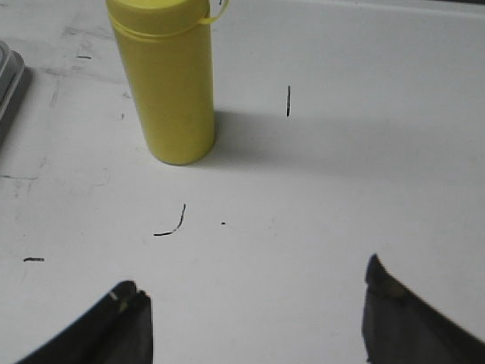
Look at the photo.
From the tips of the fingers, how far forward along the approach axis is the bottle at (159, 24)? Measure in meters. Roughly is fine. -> 0.17 m
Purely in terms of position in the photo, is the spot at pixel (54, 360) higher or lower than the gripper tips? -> lower
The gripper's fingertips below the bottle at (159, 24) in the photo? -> yes
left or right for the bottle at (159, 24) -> left
